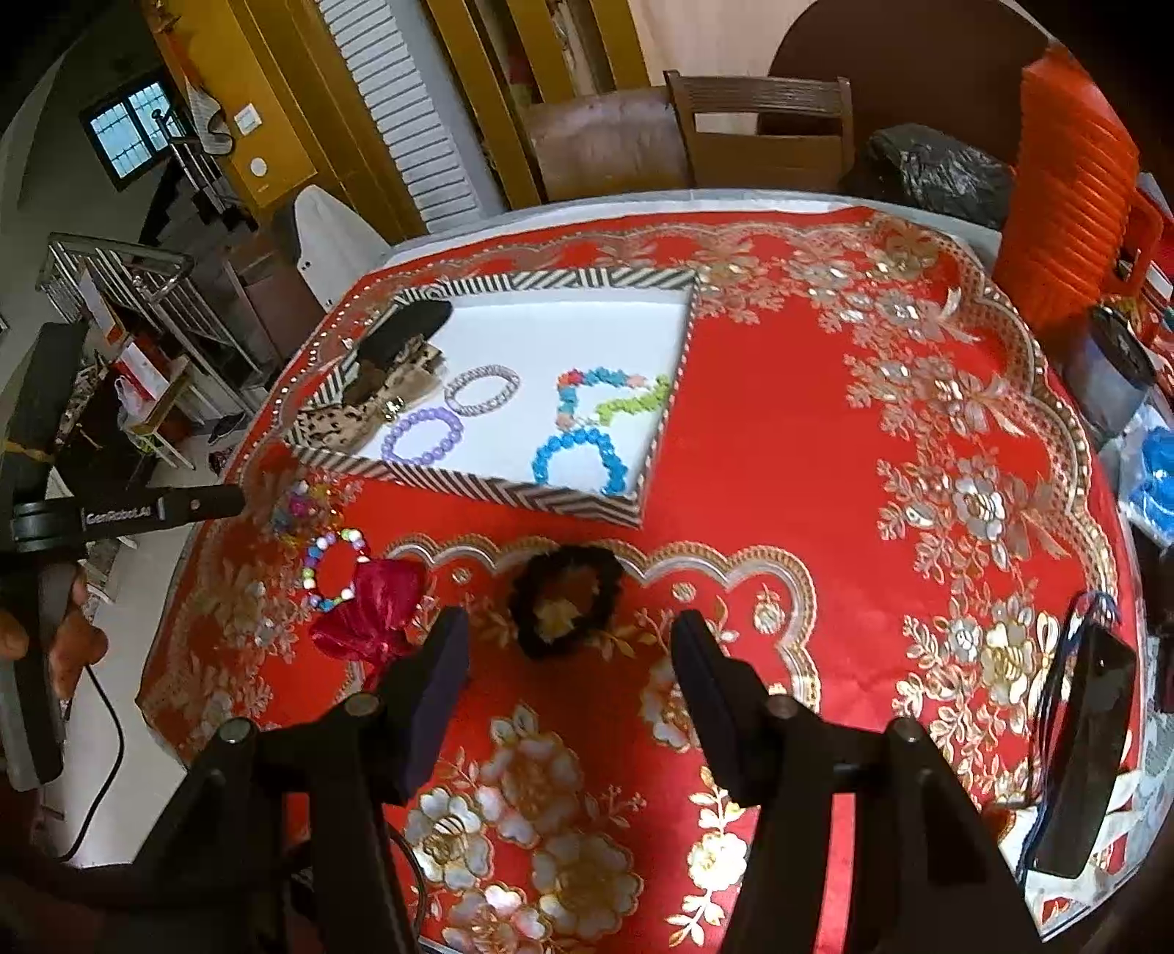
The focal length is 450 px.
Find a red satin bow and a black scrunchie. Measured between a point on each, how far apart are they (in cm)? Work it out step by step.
Red satin bow: pixel (365, 627), depth ≈ 24.8 cm
Black scrunchie: pixel (544, 568), depth ≈ 26.1 cm
Offset across the image ≈ 11.6 cm
Depth offset = 26.1 − 24.8 = 1.3 cm
Total distance = √(offset across the image² + depth offset²) = √(11.6² + 1.3²) = 11.7 cm
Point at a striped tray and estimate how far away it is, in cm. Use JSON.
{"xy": [625, 511], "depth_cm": 24.6}
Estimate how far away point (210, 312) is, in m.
1.596
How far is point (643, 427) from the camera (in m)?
0.297
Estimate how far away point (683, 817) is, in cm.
17.1
